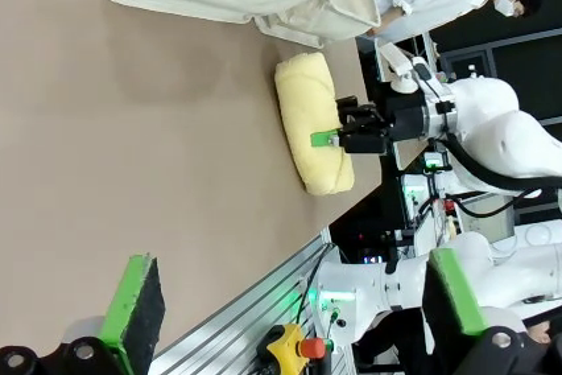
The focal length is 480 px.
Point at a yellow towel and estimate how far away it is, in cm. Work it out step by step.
Location: (304, 78)
Endpoints: (297, 55), (329, 193)
Apparent size = sqrt((329 - 297)^2 + (193 - 55)^2) = 142 px
True size ≈ 20.5 cm
Distance = focal length * true size / apparent size = 480 * 20.5 / 142 = 69.3 cm
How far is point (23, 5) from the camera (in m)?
0.309
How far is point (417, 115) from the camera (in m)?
0.685
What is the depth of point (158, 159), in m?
0.430
